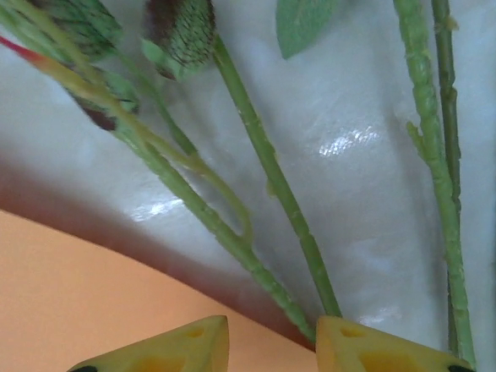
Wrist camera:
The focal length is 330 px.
<question>Which border of the image, left or right, is farther from the paper @ (84, 296)?
a: right
b: left</question>
<answer>a</answer>
<question>In photo terms, if a rope tied to the paper @ (84, 296) is pulled leftwards, does the paper @ (84, 296) move away from the centre or toward the centre?
a: away from the centre
b: toward the centre</question>
<answer>a</answer>
